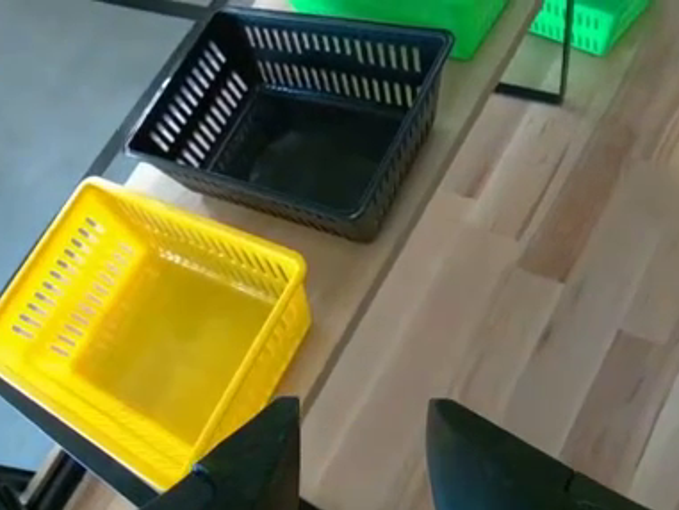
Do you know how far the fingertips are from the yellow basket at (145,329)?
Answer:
Something like 27 cm.
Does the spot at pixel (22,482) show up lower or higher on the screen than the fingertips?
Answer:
The spot at pixel (22,482) is lower in the photo.
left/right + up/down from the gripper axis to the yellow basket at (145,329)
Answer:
It's 12 cm left and 6 cm down.
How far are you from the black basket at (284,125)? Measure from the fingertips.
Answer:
My estimate: 31 cm.
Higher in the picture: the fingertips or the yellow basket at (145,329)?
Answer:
In the picture, the yellow basket at (145,329) appears higher than the fingertips.
